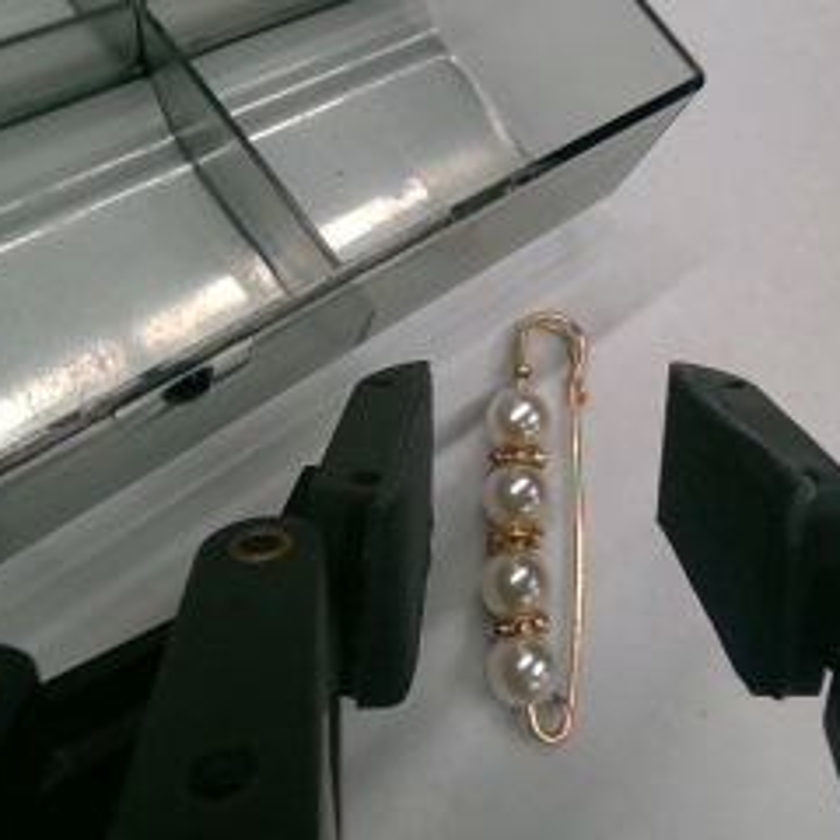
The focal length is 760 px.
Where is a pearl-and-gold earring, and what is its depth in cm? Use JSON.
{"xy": [526, 680], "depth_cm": 12.2}
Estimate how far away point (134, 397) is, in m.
0.079
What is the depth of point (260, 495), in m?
0.123
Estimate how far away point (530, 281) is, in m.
0.150
